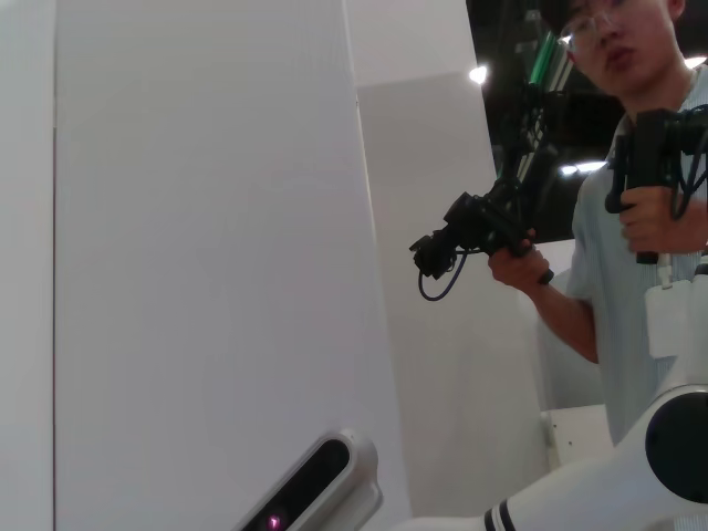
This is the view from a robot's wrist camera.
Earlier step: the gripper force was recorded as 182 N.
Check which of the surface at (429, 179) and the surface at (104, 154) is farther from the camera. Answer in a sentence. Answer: Given the surface at (429, 179) and the surface at (104, 154), the farther one from the lens is the surface at (429, 179).
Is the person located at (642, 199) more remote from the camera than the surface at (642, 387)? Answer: No
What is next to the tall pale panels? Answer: A man holding black handheld controllers is standing next to the panels.
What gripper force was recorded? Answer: The recorded gripper force was 182 N.
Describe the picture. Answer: A young man in a light short-sleeved shirt holds two black handheld devices beside pale wall panels, with parts of a white robot arm in the foreground.
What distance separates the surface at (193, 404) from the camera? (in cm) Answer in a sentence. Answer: The z-distance from the camera to the surface at (193, 404) is 78.4 cm.
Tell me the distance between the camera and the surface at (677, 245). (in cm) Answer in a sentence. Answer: The surface at (677, 245) sits 84.2 cm from the camera.
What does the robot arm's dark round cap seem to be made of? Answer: Black plastic
